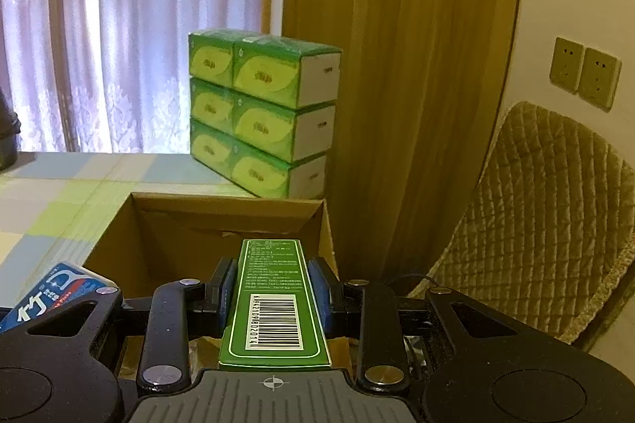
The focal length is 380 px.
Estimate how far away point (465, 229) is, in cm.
75.9
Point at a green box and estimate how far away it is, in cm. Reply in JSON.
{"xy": [289, 72], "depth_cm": 50.1}
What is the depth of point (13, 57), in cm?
136.1
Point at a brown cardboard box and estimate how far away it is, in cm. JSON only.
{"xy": [160, 239], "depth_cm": 42.1}
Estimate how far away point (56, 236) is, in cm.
51.2
